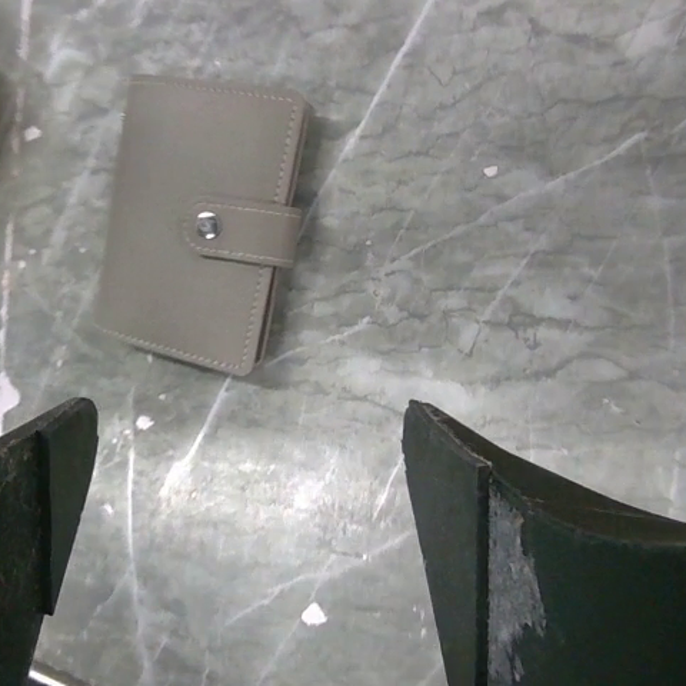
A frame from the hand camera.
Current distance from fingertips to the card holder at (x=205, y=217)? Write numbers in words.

ten centimetres

